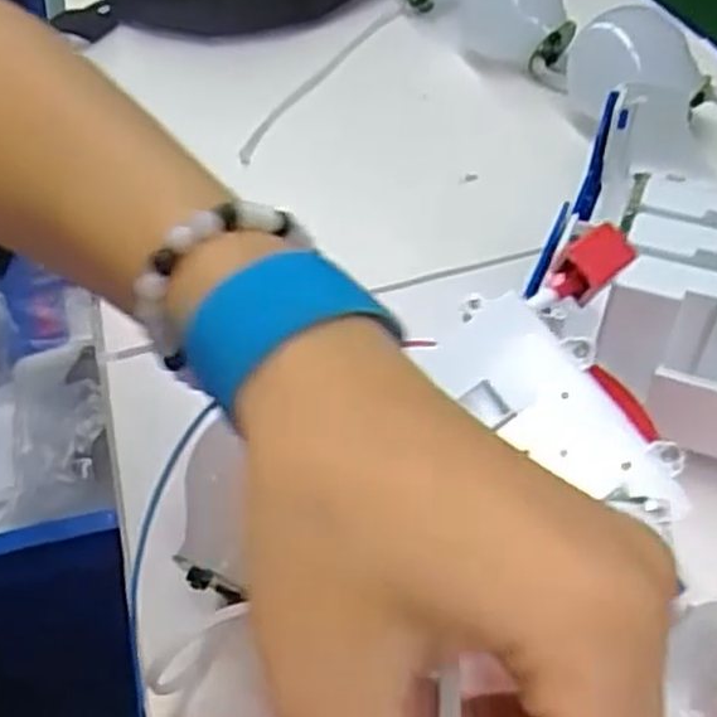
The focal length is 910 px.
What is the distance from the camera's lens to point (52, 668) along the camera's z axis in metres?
0.640

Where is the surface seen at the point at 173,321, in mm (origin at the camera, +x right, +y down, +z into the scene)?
(-39, -7, 187)

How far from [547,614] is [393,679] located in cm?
2.7

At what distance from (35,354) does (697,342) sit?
0.546m

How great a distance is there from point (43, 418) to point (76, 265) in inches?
18.17

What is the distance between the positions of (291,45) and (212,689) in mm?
454

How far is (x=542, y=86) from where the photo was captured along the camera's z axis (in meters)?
0.537

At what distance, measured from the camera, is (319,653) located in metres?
0.148

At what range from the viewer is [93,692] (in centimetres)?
65.2

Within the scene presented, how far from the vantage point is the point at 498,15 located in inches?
21.57

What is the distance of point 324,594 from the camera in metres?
0.146

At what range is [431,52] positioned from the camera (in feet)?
1.918

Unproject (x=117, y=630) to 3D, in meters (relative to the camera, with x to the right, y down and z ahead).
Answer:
(-0.168, 0.189, 0.622)

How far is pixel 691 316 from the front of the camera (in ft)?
1.020

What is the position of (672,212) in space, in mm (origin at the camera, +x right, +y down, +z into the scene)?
(115, -54, 346)

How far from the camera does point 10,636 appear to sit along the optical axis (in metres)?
0.625
